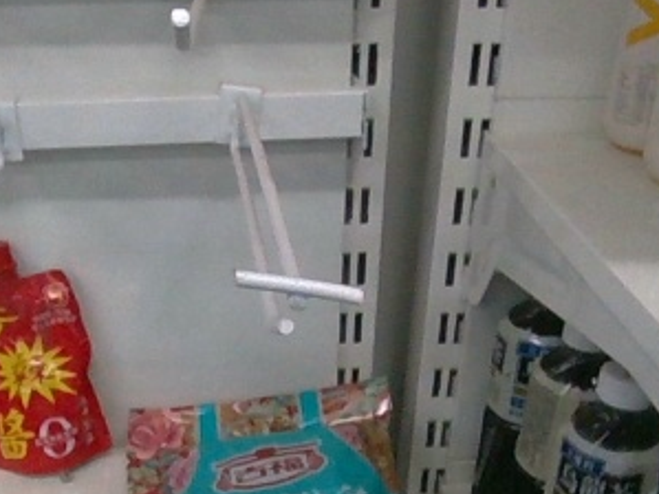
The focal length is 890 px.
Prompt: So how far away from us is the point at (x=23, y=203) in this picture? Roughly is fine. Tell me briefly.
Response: About 0.58 m from the camera.

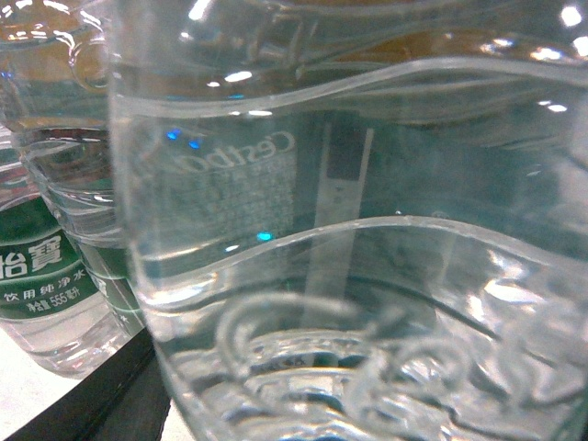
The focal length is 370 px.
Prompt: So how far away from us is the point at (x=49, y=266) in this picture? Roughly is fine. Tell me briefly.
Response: About 0.14 m from the camera.

